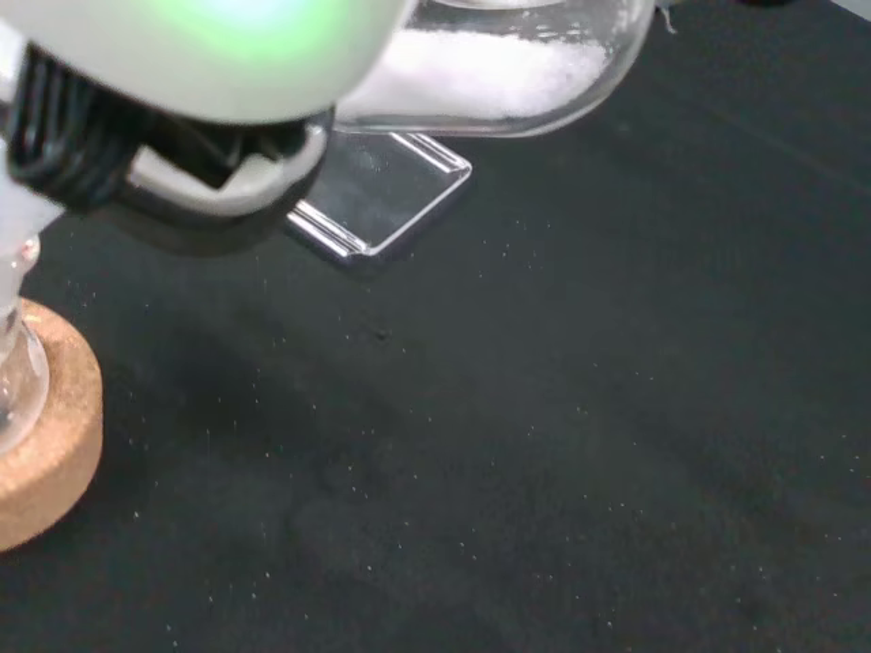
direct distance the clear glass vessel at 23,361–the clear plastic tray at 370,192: 18.5cm
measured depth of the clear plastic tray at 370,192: 37.7cm
